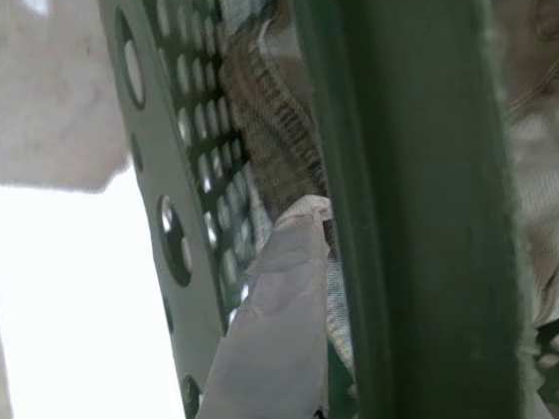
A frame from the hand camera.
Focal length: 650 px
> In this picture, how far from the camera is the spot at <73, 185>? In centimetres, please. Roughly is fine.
~49 centimetres
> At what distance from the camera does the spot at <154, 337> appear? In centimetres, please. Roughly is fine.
~51 centimetres
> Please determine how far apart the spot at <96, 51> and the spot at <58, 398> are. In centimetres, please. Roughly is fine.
~27 centimetres
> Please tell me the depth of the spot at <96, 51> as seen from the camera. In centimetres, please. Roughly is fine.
~48 centimetres
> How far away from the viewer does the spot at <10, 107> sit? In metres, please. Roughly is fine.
~0.47 metres
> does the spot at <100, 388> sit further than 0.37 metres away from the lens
yes
